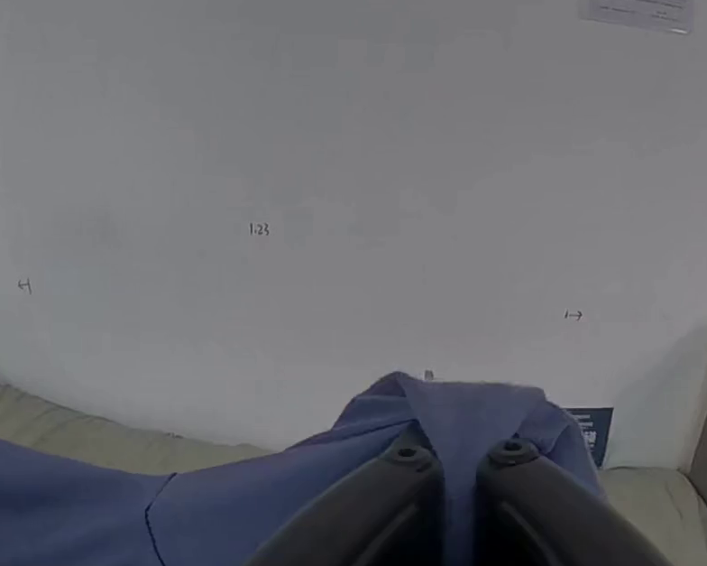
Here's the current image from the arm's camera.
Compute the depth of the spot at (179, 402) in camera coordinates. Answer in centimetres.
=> Depth: 113.5 centimetres.
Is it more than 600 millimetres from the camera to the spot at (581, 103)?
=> Yes.
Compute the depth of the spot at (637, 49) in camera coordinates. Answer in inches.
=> Looks like 29.0 inches.
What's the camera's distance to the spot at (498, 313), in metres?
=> That's 0.947 metres.
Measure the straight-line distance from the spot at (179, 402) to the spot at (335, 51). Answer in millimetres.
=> Approximately 820 millimetres.
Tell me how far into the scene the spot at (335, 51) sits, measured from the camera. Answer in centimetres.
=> 83.8 centimetres, roughly.
